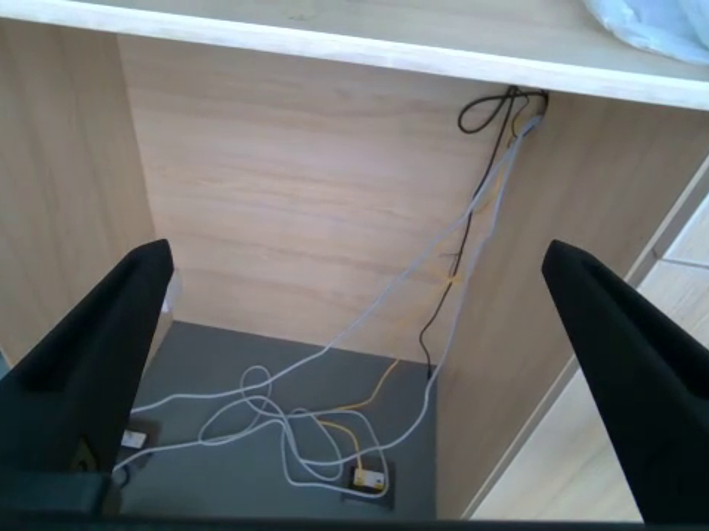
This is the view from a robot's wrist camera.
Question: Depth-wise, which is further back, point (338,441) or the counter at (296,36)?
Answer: point (338,441)

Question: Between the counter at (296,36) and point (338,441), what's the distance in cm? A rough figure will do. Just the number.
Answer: 101

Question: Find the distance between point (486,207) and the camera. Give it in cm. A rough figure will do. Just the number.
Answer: 100

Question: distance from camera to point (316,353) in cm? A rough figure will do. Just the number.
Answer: 134

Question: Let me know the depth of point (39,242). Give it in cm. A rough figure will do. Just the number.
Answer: 78

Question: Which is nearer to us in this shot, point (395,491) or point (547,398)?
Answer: point (547,398)

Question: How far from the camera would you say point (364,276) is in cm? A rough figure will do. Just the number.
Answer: 119

